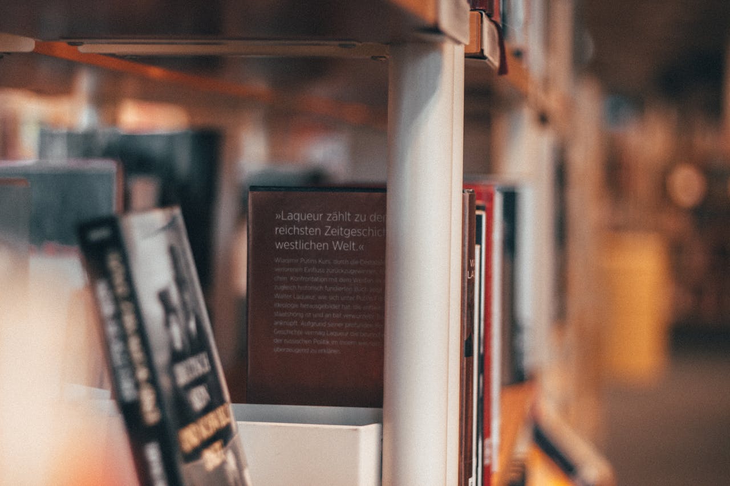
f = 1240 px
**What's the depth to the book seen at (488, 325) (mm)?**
Close to 859 millimetres.

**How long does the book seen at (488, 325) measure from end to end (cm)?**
21.0 centimetres.

